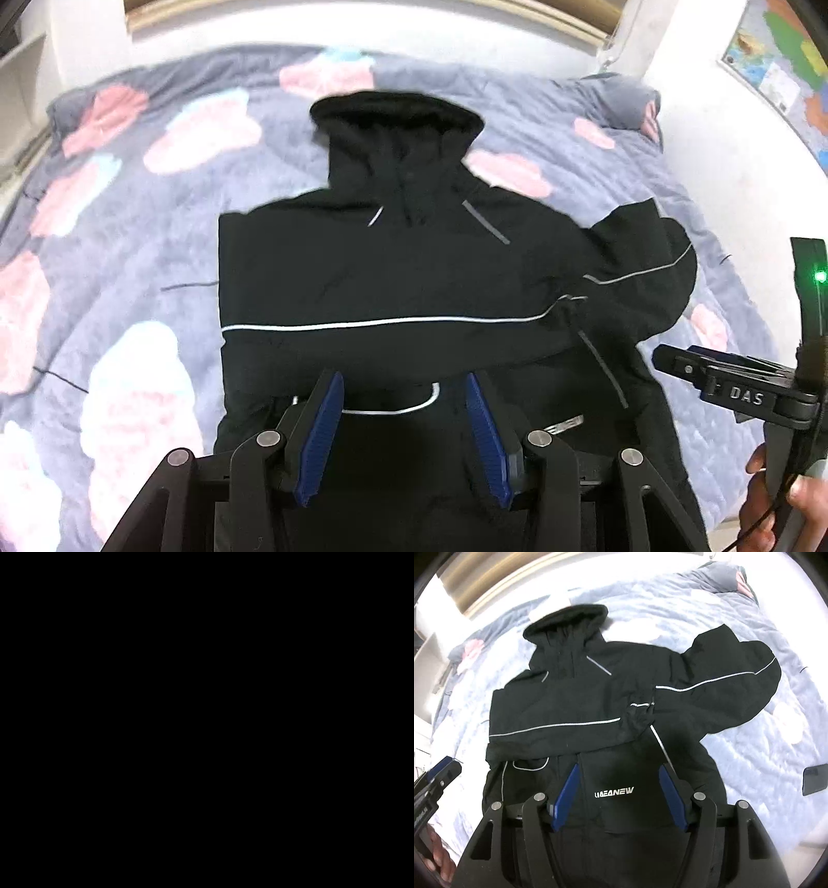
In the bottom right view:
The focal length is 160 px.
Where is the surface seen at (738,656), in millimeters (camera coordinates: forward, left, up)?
(240, -244, 140)

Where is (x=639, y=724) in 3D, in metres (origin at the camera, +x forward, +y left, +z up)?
(0.288, -0.033, 0.000)

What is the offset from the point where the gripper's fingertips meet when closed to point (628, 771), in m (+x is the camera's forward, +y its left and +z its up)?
(0.131, -0.011, -0.044)

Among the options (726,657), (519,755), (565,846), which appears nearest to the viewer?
(565,846)

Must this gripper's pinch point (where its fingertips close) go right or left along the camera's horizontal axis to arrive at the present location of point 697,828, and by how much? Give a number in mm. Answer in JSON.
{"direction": "right", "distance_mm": 33}

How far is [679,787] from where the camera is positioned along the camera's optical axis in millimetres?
84

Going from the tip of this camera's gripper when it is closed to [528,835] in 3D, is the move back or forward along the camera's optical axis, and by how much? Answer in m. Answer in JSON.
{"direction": "back", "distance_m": 0.083}

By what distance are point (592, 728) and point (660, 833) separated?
22.3cm

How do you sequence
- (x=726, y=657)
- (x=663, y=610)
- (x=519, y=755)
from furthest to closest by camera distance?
(x=663, y=610)
(x=519, y=755)
(x=726, y=657)

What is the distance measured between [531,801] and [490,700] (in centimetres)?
52.5

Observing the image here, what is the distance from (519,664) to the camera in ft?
1.407

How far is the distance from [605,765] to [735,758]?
0.249 m

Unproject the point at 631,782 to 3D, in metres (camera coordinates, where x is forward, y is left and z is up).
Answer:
(0.252, -0.017, -0.098)

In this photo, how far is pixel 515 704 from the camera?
352 millimetres

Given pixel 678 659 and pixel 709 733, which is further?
pixel 678 659

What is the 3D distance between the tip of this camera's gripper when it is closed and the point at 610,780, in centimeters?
14.4

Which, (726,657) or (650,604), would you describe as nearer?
(726,657)

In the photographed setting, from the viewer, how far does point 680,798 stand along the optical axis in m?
0.075

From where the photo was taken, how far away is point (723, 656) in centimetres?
24.9

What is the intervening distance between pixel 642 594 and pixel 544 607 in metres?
0.448

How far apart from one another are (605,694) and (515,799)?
302 mm

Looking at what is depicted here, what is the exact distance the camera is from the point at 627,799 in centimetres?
24.0

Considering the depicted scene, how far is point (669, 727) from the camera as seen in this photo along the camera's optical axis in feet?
0.889

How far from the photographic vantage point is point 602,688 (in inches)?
12.92

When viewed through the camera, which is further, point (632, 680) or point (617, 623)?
point (617, 623)

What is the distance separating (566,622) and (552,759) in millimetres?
412

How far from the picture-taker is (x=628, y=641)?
14.32 inches
